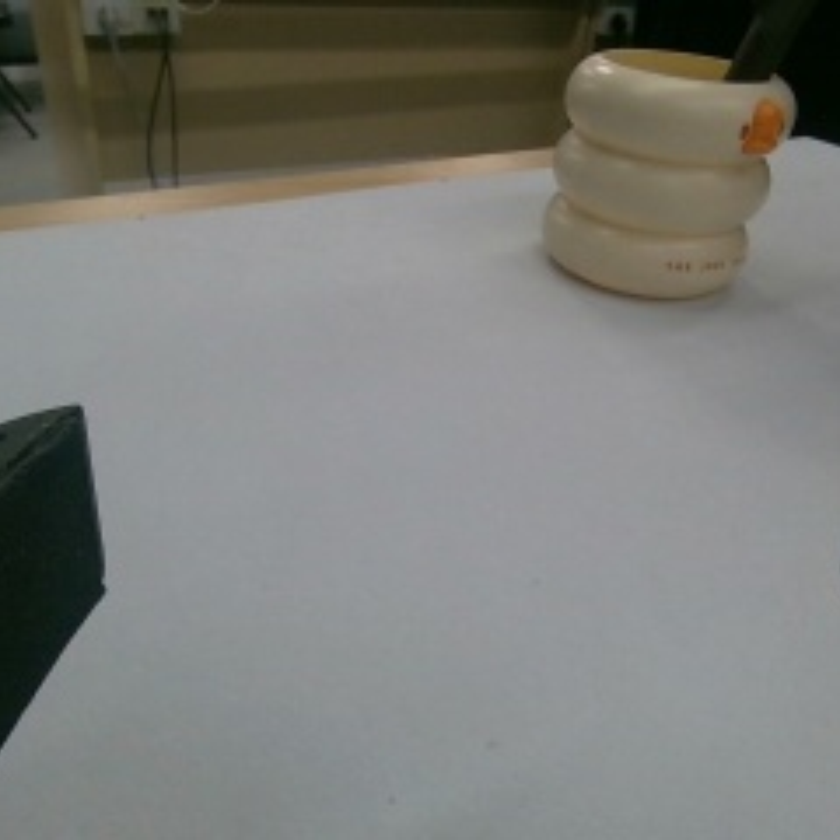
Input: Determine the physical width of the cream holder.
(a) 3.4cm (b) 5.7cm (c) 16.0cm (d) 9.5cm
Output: (d) 9.5cm
